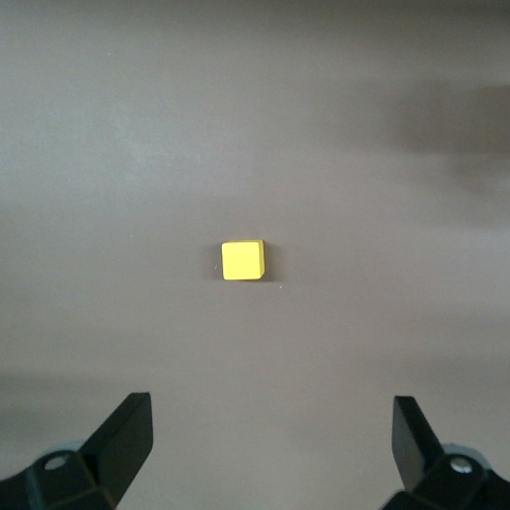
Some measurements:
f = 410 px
The real-world width of the yellow block is close to 5 cm.
The distance between the lens and the yellow block is 54 cm.
